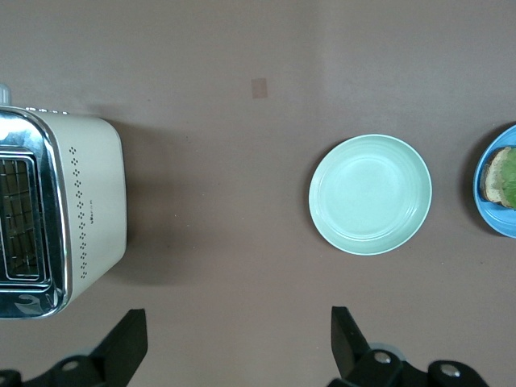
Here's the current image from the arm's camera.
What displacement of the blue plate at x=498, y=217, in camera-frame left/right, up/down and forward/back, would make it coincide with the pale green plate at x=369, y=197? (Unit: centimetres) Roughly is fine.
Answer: 22 left / 3 up / 0 back
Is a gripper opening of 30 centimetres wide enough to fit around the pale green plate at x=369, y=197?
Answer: yes
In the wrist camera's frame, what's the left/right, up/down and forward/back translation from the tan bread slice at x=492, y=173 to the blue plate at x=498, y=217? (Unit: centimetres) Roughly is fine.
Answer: 3 right / 7 down / 2 forward
